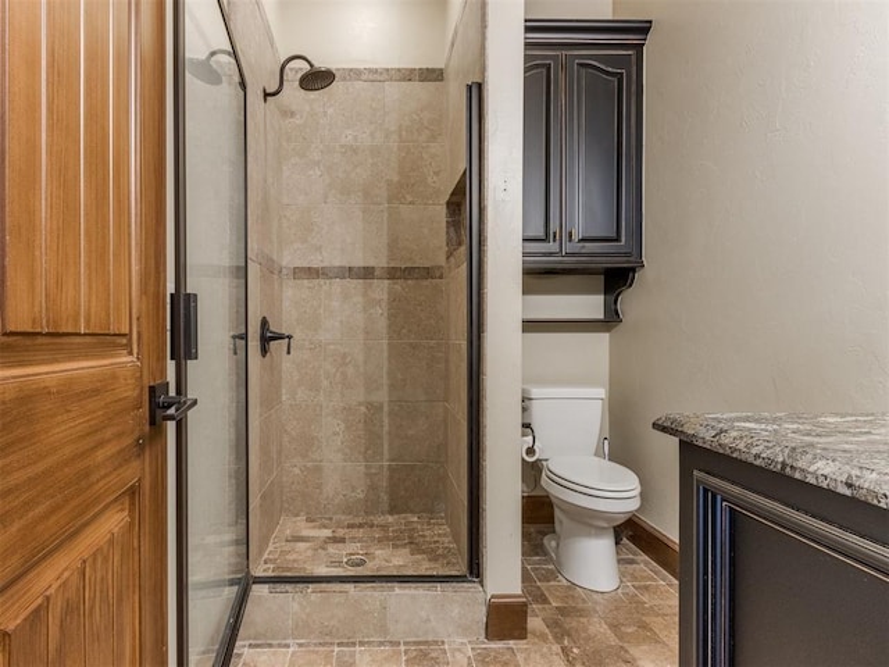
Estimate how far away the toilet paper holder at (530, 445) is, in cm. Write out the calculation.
Opposite edges: (528, 422), (531, 462)
True size ~ 18.8 cm
Apparent size = sqrt((531 - 528)**2 + (462 - 422)**2) = 40 px
Focal length ~ 560 px
Depth = focal length * true size / apparent size = 560 * 18.8 / 40 = 263.2 cm
